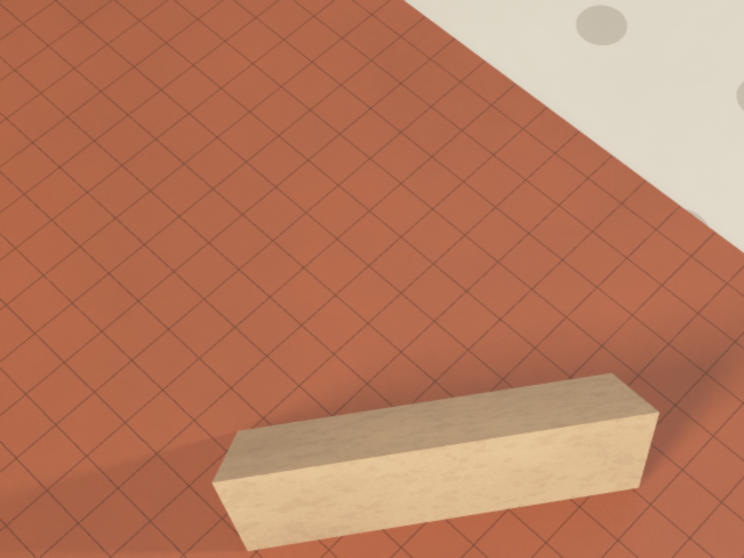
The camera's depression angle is 60°.
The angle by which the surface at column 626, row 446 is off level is 90°.
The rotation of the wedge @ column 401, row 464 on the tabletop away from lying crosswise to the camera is 7°.
